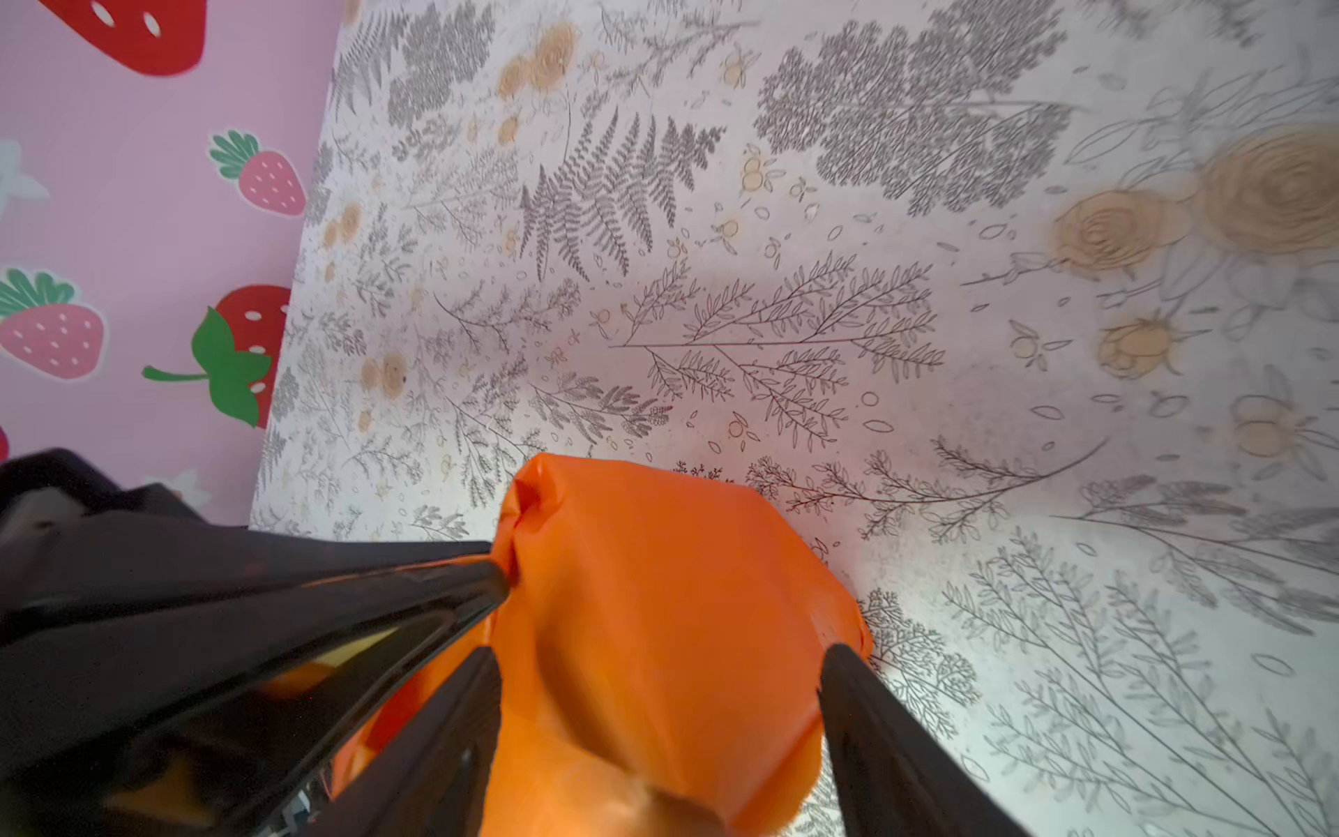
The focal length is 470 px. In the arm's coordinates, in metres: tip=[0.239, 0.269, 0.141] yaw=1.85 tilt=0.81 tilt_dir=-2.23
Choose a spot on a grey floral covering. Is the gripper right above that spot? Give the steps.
Grey floral covering: at (918, 266)
Spot straight below the gripper: (819, 583)
Gap right in the image ≈ 0.045 m
Gap up in the image ≈ 0.123 m
Image right, in the arm's axes = (cos(yaw), sin(yaw)) = (cos(1.85), sin(1.85)) = (-0.276, 0.961)
Image up, in the arm's axes = (-sin(yaw), cos(yaw)) = (-0.961, -0.276)
Move = gap right * image right + gap up * image up = 0.045 * (-0.276, 0.961) + 0.123 * (-0.961, -0.276) = (-0.131, 0.009) m
Goal = tip + move = (0.239, 0.269) + (-0.131, 0.009) = (0.108, 0.278) m
Length of the move = sqrt((-0.131)^2 + 0.009^2) = 0.131 m
Lined up (within 0.02 m)? 0.131 >= 0.02, so no
